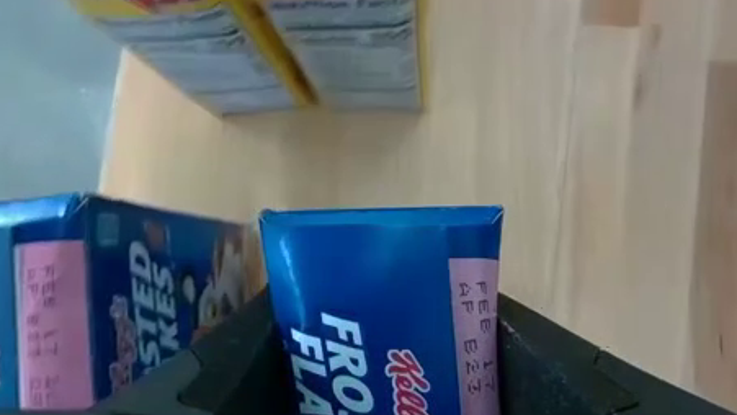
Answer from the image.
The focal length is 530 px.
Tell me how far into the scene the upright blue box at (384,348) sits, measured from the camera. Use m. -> Maybe 0.079 m.
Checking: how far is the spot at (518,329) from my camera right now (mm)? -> Approximately 83 mm.
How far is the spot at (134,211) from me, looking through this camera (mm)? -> Close to 111 mm.
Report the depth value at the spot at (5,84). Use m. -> Looks like 1.339 m.
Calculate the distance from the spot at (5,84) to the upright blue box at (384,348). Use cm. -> Just about 162.5 cm.
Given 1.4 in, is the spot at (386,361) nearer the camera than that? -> no
